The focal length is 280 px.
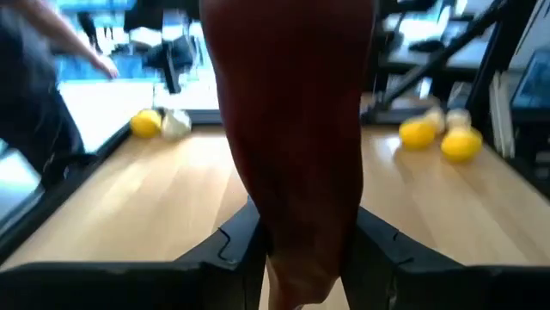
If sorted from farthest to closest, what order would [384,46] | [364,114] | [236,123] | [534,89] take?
[534,89] → [384,46] → [364,114] → [236,123]

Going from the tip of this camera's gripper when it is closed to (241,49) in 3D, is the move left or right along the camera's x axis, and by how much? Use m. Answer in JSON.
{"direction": "left", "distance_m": 0.017}

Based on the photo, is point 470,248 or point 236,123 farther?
point 470,248

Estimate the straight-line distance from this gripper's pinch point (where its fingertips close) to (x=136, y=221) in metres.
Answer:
0.35

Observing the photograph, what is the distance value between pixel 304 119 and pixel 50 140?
0.54 meters

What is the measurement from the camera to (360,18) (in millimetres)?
52

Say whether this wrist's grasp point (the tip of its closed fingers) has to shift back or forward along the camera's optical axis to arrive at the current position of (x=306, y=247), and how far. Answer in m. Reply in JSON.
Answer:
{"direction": "back", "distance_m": 0.024}

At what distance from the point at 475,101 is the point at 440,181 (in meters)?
0.22

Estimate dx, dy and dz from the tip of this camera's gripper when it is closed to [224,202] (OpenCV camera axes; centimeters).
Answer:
(-8.8, 4.7, 30.1)

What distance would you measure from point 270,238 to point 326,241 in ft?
0.06

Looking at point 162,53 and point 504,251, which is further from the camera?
point 162,53

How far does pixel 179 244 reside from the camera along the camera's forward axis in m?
0.35

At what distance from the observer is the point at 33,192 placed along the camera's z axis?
42.3cm

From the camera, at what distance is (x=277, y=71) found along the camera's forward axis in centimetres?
5.6

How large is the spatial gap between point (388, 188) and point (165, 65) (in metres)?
2.04

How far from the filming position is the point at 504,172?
1.464 ft

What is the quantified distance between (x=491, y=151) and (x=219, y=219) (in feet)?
1.61

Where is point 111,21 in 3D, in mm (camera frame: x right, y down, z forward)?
(-1107, -909, 1835)

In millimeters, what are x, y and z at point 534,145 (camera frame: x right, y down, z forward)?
(547, -25, 588)

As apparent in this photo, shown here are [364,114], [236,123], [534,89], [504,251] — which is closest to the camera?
[236,123]

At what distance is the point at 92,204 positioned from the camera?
41.3cm

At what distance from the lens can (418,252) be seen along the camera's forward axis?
6.2 centimetres

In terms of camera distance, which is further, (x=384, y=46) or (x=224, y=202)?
(x=384, y=46)

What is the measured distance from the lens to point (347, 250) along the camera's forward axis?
84mm

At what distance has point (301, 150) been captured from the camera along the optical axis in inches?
2.59

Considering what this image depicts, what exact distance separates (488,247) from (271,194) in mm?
374

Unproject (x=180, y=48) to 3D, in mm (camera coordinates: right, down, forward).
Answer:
(-776, -868, 2208)
